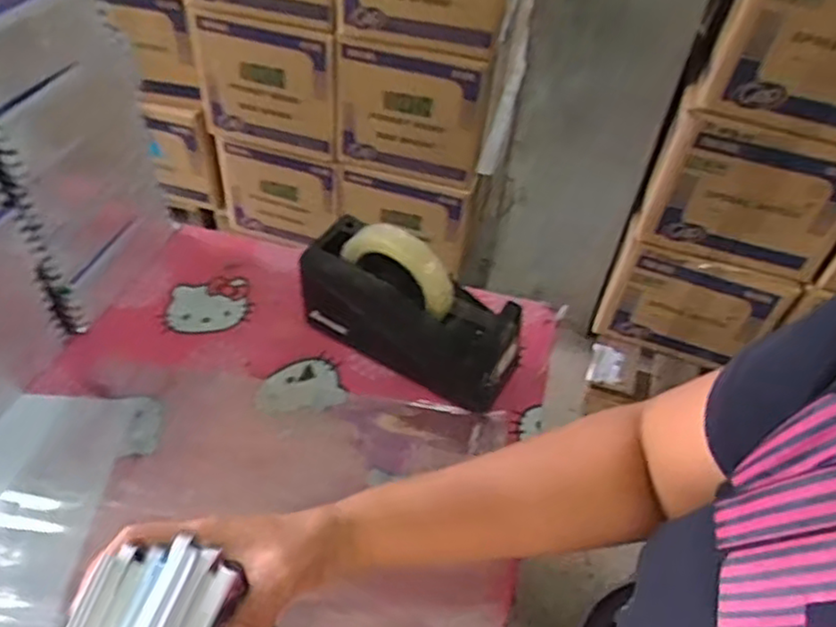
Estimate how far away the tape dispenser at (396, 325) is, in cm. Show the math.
Edges: (304, 250), (515, 369)
Physical size: about 21.9 cm
Apparent size = sqrt((515 - 304)^2 + (369 - 250)^2) = 242 px
Focal length: about 680 px
Distance = focal length * physical size / apparent size = 680 * 21.9 / 242 = 61.5 cm
